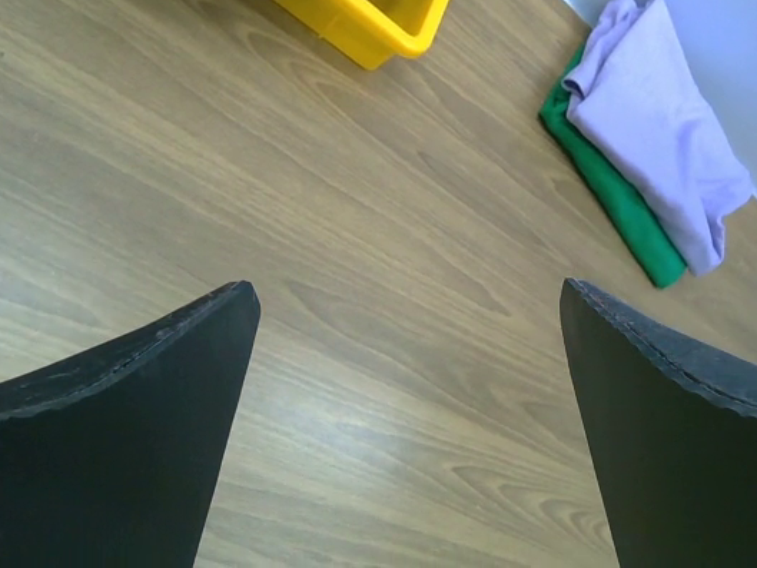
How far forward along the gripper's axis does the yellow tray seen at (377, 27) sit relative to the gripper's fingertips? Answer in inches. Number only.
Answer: 10.2
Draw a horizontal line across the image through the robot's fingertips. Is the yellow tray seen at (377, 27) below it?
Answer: no
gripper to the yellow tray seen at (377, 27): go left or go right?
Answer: left
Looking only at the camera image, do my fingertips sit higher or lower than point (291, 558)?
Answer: higher
